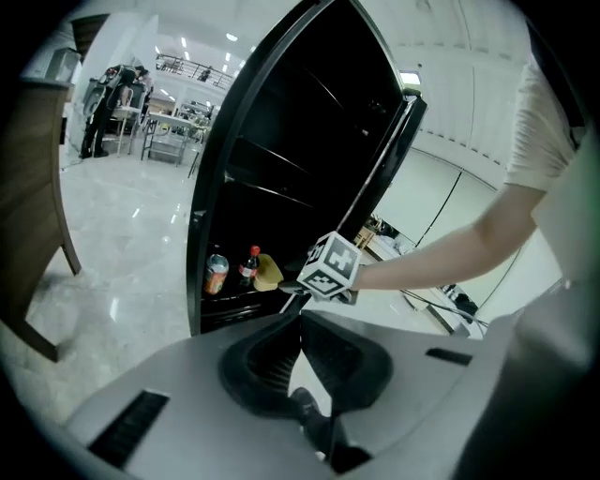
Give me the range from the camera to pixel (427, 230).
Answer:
227.2 centimetres
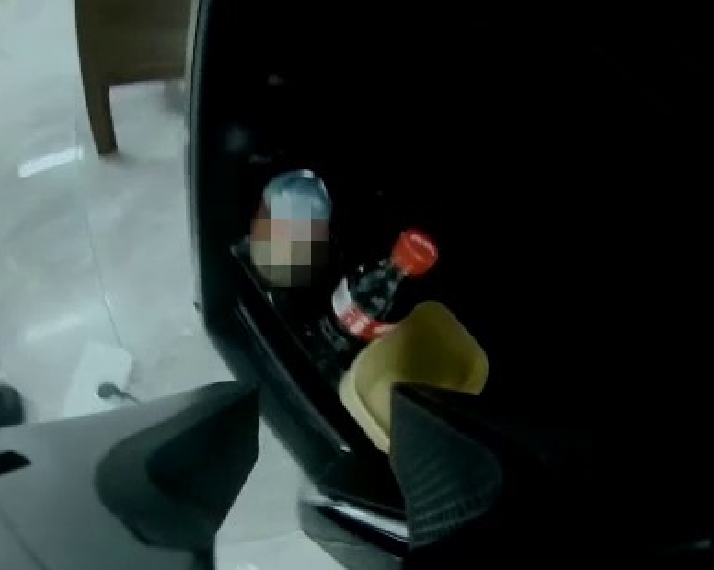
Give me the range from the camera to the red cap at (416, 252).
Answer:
17.1 centimetres
